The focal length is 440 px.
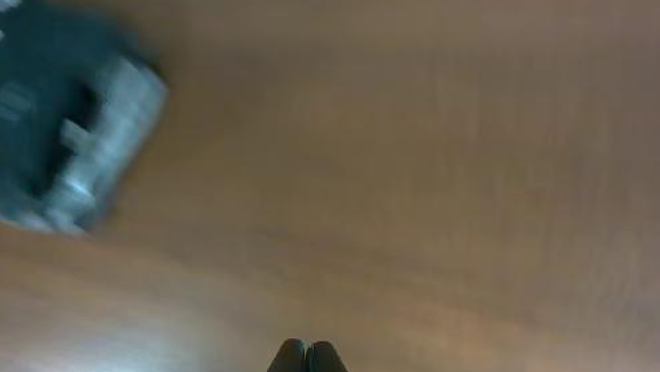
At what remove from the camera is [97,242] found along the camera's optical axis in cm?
52.5

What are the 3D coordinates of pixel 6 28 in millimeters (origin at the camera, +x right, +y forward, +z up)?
(-384, 497, 186)

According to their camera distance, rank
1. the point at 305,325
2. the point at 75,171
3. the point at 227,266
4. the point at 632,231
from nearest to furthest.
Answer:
the point at 632,231
the point at 305,325
the point at 227,266
the point at 75,171

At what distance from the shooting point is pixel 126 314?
486mm

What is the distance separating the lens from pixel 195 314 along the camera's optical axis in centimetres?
45.9

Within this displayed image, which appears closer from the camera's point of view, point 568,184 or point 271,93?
point 568,184

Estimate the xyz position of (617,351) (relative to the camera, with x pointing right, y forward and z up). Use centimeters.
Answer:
(22.0, 33.8, -12.7)

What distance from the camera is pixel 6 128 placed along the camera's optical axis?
0.482 meters

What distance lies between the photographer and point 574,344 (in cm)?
34.7

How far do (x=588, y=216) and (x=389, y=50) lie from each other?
0.794ft

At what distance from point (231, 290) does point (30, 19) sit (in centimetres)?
40.1

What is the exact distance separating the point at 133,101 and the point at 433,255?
1.316ft

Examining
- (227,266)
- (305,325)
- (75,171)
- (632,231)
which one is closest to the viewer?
(632,231)

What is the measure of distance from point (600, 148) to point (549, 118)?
0.047 m

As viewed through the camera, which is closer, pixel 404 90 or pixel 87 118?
pixel 404 90

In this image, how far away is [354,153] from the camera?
1.457 ft

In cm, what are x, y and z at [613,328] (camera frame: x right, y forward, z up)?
(21.9, 34.2, -11.0)

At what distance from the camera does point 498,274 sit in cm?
37.7

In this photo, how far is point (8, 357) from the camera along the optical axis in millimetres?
529

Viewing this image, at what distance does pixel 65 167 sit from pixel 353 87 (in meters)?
0.358

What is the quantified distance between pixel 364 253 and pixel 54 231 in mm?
420

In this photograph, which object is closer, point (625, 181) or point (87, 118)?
point (625, 181)

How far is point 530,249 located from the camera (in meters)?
0.374
